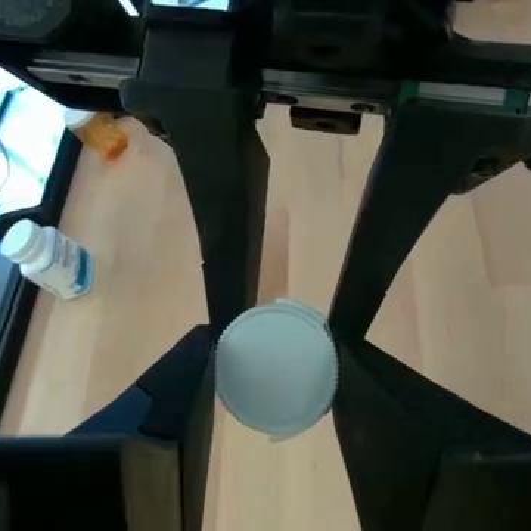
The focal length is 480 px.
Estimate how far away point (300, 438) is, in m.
0.318
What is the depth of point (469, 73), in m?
0.112
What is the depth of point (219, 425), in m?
0.349
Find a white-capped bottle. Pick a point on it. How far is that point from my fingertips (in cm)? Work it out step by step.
Where the fingertips would meet: pixel (280, 353), depth ≈ 11.0 cm
White-capped bottle: pixel (275, 369), depth ≈ 10.4 cm
Forward = object depth − fingertip depth = 10.4 − 11.0 = -0.6 cm
Right of the fingertips ≈ -0.2 cm
Down from the fingertips ≈ 0.3 cm
Straight-line distance = √(forward² + right² + down²) = √((-0.6)² + (-0.2)² + 0.3²) = 0.7 cm
